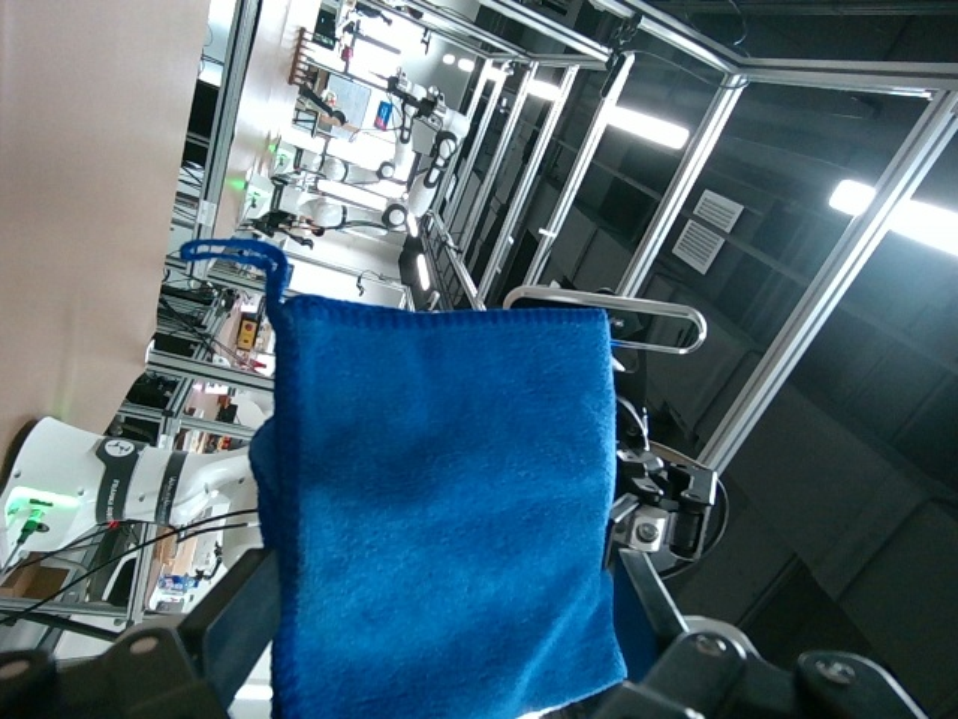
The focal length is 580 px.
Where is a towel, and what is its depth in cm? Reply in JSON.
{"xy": [451, 511], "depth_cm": 17.1}
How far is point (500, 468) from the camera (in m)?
0.179
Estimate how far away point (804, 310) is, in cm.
97.7
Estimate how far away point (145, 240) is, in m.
1.138
